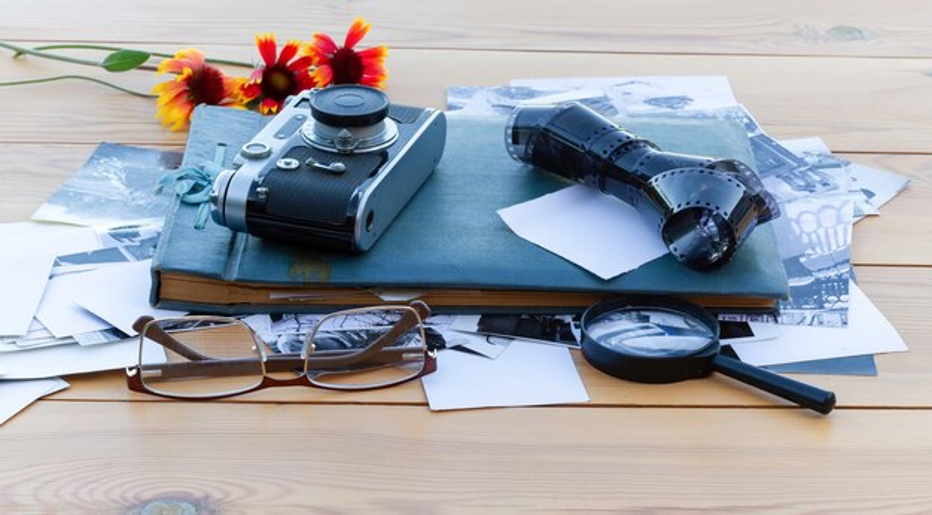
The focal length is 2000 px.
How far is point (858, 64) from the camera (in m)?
1.20
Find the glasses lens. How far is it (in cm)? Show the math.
Location: (201, 357)
Edges: (140, 354), (261, 360)
Span in the image = √((261 − 140)² + (360 − 354)²) = 121 px
Real span ≈ 5.3 cm
Depth = focal length × real span / span in the image = 2000 × 5.3 / 121 = 87.6 cm
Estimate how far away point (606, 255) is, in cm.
93.6
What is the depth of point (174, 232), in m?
0.94
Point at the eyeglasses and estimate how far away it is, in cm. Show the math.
Location: (252, 360)
Edges: (127, 369), (425, 346)
Span in the image = √((425 − 127)² + (369 − 346)²) = 299 px
Real span ≈ 13.2 cm
Depth = focal length × real span / span in the image = 2000 × 13.2 / 299 = 88.3 cm
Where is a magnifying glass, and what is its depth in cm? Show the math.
Location: (676, 349)
Edges: (584, 319), (834, 396)
Span in the image = √((834 − 584)² + (396 − 319)²) = 262 px
Real span ≈ 11.6 cm
Depth = focal length × real span / span in the image = 2000 × 11.6 / 262 = 88.5 cm
